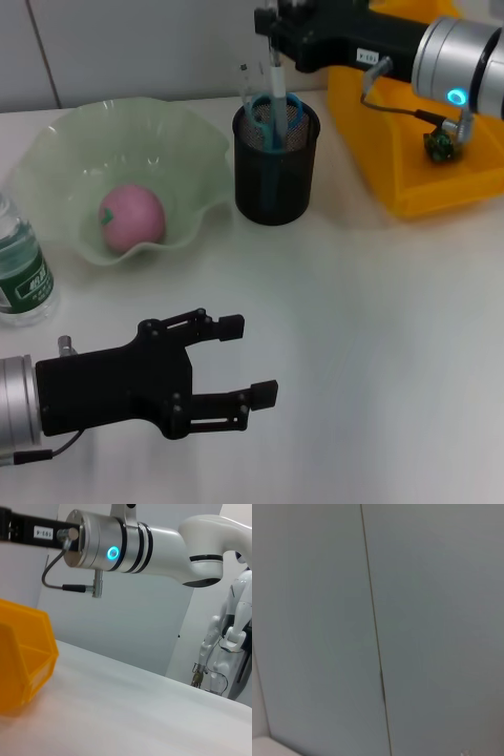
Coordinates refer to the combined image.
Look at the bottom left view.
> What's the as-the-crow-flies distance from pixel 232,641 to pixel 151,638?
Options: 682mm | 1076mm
1076mm
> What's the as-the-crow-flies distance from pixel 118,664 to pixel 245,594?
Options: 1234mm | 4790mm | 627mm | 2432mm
1234mm
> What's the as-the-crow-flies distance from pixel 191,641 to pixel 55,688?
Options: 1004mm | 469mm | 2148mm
2148mm
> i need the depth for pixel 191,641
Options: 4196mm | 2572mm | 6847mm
2572mm
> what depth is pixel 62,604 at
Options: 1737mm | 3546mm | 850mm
850mm
